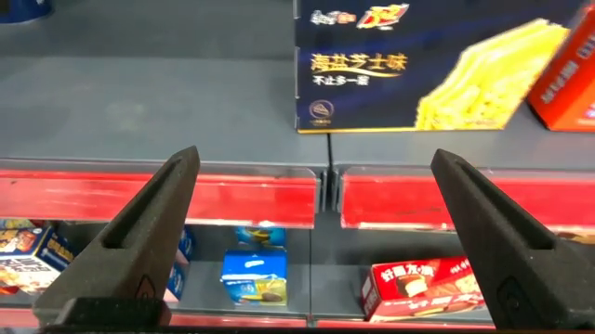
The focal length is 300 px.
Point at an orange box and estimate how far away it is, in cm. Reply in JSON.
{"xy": [562, 92], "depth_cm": 21.1}
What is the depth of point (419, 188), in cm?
20.4
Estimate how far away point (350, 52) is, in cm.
18.2
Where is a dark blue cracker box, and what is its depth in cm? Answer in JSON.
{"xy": [255, 269], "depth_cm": 44.9}
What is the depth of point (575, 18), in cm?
16.6
